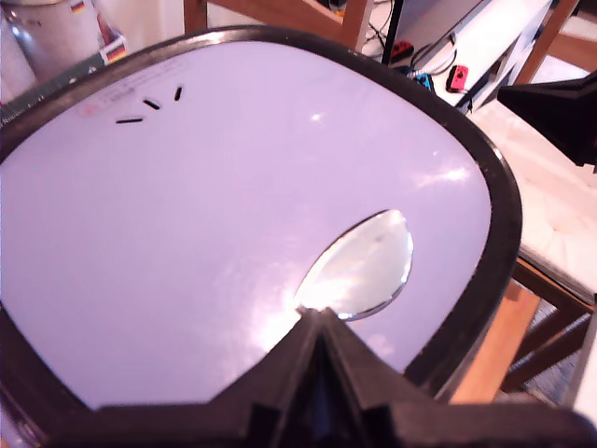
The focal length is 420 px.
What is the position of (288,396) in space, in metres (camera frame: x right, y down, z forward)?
(-0.003, 0.034, 0.082)

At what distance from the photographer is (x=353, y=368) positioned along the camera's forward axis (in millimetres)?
92

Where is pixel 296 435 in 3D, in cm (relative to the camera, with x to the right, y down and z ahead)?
(-0.1, 4.4, 8.9)

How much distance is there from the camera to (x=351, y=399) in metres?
0.082

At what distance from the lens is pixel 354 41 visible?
2.071 ft

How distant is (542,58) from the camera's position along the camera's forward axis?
91.5 centimetres

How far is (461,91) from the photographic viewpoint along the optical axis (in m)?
1.112

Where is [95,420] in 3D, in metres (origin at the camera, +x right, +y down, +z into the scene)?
(-0.027, 0.026, 0.056)

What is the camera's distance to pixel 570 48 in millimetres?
885

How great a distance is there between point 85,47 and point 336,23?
35.0cm

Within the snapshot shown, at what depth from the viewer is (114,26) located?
1.617 ft

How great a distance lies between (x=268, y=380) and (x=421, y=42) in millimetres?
1303

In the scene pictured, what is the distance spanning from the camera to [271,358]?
0.097 m

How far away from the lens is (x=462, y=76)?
113.3 centimetres

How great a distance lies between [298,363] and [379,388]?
20mm

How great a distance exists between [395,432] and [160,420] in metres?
0.030

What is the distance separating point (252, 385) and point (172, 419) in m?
0.032

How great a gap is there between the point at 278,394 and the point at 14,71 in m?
0.473
